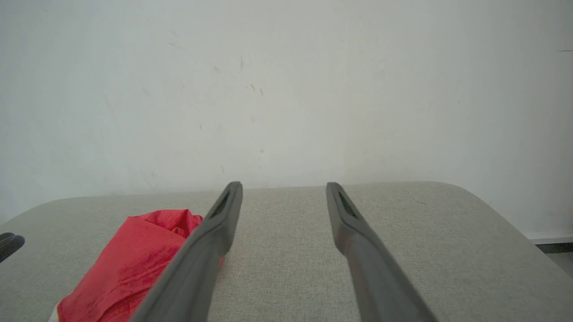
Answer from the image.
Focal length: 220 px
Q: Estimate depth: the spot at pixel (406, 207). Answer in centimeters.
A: 37.3 cm
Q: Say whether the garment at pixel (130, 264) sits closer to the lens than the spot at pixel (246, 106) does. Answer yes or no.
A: yes
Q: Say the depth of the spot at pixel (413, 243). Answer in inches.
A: 11.7 in
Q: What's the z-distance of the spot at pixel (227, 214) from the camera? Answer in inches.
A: 3.4 in
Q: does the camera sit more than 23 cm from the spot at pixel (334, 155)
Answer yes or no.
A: yes
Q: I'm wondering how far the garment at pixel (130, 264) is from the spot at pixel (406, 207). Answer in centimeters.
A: 39.7 cm
